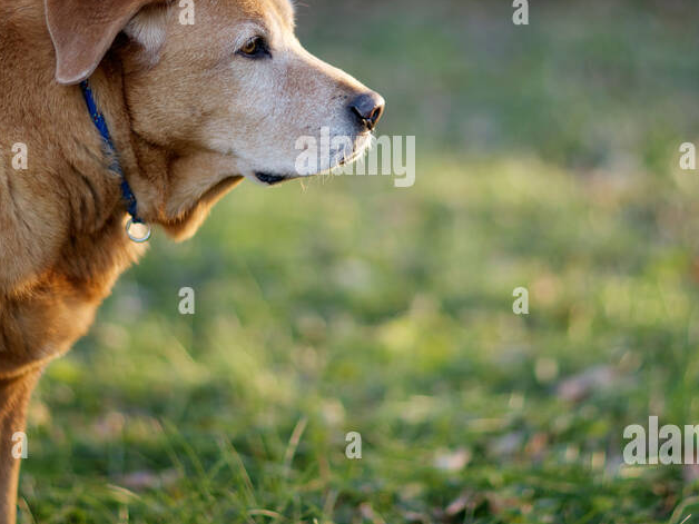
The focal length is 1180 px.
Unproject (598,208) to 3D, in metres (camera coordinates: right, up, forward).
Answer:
(1.54, 0.33, 7.27)

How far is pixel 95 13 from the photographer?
10.7ft

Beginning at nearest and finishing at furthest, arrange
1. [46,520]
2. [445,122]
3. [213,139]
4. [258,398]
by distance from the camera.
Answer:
[213,139] → [46,520] → [258,398] → [445,122]

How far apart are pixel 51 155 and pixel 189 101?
0.43 m

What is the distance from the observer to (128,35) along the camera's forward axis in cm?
342

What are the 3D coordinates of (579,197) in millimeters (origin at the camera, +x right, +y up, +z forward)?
(1448, 408, 7392)

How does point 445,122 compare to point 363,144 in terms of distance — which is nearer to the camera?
point 363,144

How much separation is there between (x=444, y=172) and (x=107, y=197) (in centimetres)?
463

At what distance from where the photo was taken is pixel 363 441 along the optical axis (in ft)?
16.1

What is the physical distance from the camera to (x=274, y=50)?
11.8ft

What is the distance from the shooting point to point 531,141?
331 inches

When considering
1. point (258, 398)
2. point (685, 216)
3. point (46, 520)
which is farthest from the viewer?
point (685, 216)

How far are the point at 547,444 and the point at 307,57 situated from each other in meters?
2.07

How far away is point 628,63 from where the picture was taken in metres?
9.60

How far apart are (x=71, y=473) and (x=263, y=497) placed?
85 centimetres

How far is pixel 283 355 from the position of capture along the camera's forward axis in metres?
5.79

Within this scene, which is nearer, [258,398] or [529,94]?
[258,398]

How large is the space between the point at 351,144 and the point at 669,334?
268 centimetres

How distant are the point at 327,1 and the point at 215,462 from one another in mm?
7631

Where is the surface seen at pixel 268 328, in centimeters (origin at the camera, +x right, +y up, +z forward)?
(-41, -34, 602)

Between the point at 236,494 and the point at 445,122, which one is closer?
the point at 236,494

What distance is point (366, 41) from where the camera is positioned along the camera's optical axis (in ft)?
33.9

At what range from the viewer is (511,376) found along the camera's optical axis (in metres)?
5.48
